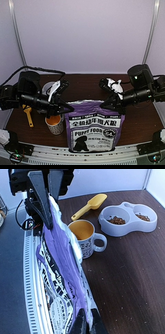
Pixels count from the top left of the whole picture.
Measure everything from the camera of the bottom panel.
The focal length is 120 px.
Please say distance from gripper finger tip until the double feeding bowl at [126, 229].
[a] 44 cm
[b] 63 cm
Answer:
[a]
